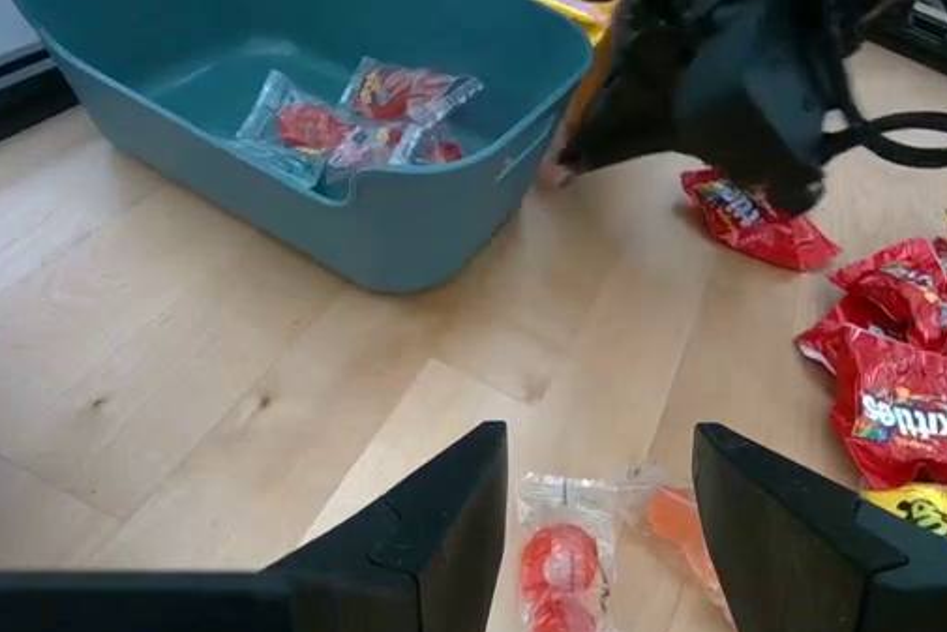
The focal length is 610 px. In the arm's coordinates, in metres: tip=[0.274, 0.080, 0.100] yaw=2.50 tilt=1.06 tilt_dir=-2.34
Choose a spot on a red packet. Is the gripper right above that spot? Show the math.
Red packet: at (782, 240)
Going straight down, the gripper lands at: (509, 616)
Error right in the picture ≈ 0.135 m
Error up in the picture ≈ 0.194 m
Picture right, in the arm's axes = (cos(yaw), sin(yaw)) = (cos(2.50), sin(2.50)) = (-0.801, 0.598)
Picture up, in the arm's axes = (-sin(yaw), cos(yaw)) = (-0.598, -0.801)
Move = error right · picture right + error up · picture up = 0.135 · (-0.801, 0.598) + 0.194 · (-0.598, -0.801) = (-0.224, -0.075) m
Target = tip + move = (0.274, 0.080) + (-0.224, -0.075) = (0.050, 0.005) m
Length of the move = √((-0.224)² + (-0.075)²) = 0.236 m
Lined up (within 0.02 m)? 0.236 ≥ 0.02, so no
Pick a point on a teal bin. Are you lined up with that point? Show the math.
Teal bin: at (165, 60)
Going straight down, the gripper lands at: (509, 616)
Error right in the picture ≈ -0.183 m
Error up in the picture ≈ 0.230 m
Picture right, in the arm's axes = (cos(yaw), sin(yaw)) = (cos(2.50), sin(2.50)) = (-0.801, 0.598)
Picture up, in the arm's axes = (-sin(yaw), cos(yaw)) = (-0.598, -0.801)
Move = error right · picture right + error up · picture up = -0.183 · (-0.801, 0.598) + 0.230 · (-0.598, -0.801) = (0.009, -0.294) m
Target = tip + move = (0.274, 0.080) + (0.009, -0.294) = (0.283, -0.214) m
Length of the move = √(0.009² + (-0.294)²) = 0.294 m
Lined up (within 0.02 m)? 0.294 ≥ 0.02, so no
